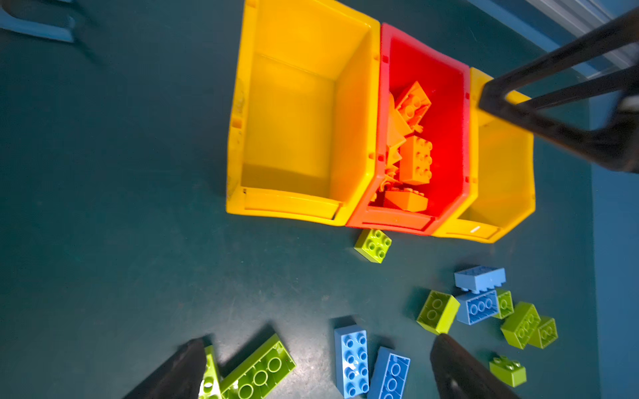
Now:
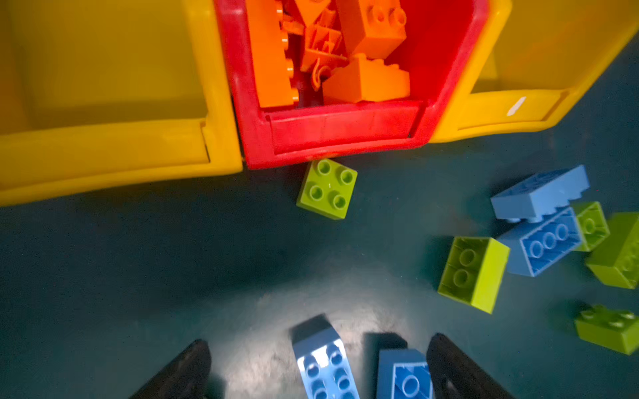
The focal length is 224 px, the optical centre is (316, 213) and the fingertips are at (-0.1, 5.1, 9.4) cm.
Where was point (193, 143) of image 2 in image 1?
[331, 210]
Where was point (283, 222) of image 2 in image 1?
[344, 256]
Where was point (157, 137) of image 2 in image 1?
[320, 204]
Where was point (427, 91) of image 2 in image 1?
[435, 212]
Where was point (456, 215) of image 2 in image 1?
[434, 277]
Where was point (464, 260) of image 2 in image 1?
[435, 305]
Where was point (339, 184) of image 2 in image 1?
[382, 244]
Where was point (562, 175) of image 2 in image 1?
[493, 270]
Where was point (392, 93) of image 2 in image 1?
[419, 208]
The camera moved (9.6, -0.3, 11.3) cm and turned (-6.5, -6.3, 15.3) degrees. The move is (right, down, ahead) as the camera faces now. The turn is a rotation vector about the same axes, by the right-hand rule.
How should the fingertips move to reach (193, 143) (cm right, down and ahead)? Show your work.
In image 1: (331, 210)
Lens distortion: small
Corrected for the turn = (331, 210) rotated by (6.5, 6.3, -15.3) degrees = (351, 177)
Parallax in x = 351 - 193 = 158 px
Pixels from centre = 351 - 316 = 35 px
Depth = (focal length * move right - pixels from centre * move ahead) / parallax = (224 * 9.6 - 35 * 11.3) / 158 = (2150.4 - 395.5) / 158 = 1754.9 / 158 = 11.1 cm
Right of the camera: about -6.1 cm
Down from the camera: about -3.3 cm
Offset = (right, down, depth) - fingertips = (-6.1, -3.3, 11.1) - (-0.1, 5.1, 9.4) = (-6.0, -8.4, 1.7) cm
Is that point where the fingertips would close? no
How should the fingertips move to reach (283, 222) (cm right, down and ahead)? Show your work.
In image 1: (344, 256)
Lens distortion: small
Corrected for the turn = (344, 256) rotated by (6.5, 6.3, -15.3) degrees = (376, 219)
Parallax in x = 376 - 283 = 93 px
Pixels from centre = 376 - 316 = 60 px
Depth = (focal length * move right - pixels from centre * move ahead) / parallax = (224 * 9.6 - 60 * 11.3) / 93 = (2150.4 - 678) / 93 = 1472.4 / 93 = 15.8 cm
Right of the camera = (x - centre x) * depth / focal length = (283 - 316) * 15.8 / 224 = -2.3 cm
Down from the camera = (y - centre y) * depth / focal length = (222 - 213) * 15.8 / 224 = 0.6 cm
Offset = (right, down, depth) - fingertips = (-2.3, 0.6, 15.8) - (-0.1, 5.1, 9.4) = (-2.2, -4.5, 6.4) cm
Is that point where the fingertips would close? no
